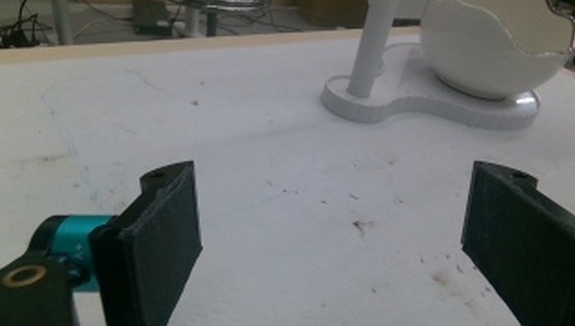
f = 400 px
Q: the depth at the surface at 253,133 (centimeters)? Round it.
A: Depth: 28 cm.
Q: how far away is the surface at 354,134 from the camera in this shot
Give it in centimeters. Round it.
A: 30 cm, roughly.
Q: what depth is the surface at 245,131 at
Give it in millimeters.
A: About 279 mm.
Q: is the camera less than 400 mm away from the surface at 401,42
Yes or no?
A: No
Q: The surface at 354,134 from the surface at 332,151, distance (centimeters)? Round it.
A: Looks like 3 cm.
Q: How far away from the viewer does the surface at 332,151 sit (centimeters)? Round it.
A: That's 28 cm.
